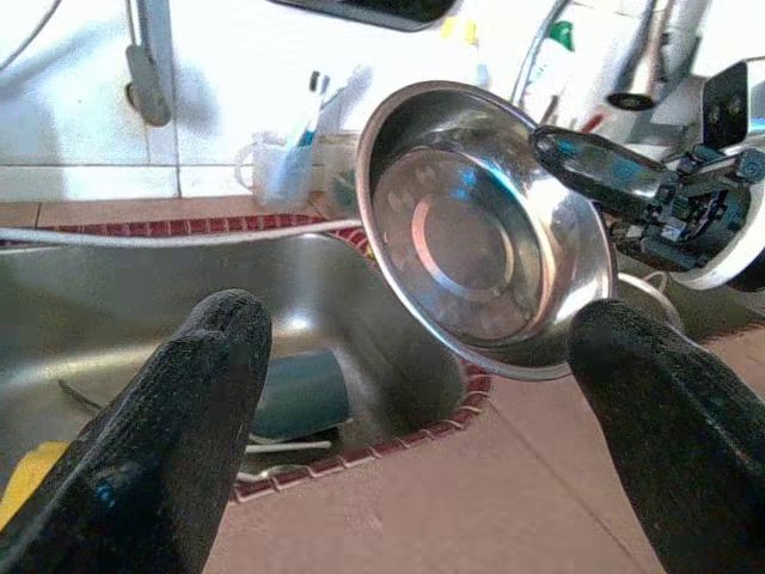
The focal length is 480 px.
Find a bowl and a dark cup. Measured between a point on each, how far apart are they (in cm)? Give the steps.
Bowl: pixel (477, 227), depth ≈ 24.3 cm
Dark cup: pixel (294, 394), depth ≈ 44.2 cm
Difference in the image plane ≈ 18.3 cm
Depth difference = 44.2 - 24.3 = 19.9 cm
Distance = sqrt(difference in the image plane^2 + depth difference^2) = sqrt(18.3^2 + 19.9^2) = 27.0 cm
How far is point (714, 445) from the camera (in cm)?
6.3
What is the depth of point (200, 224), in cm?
50.5
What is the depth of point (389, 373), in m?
0.49
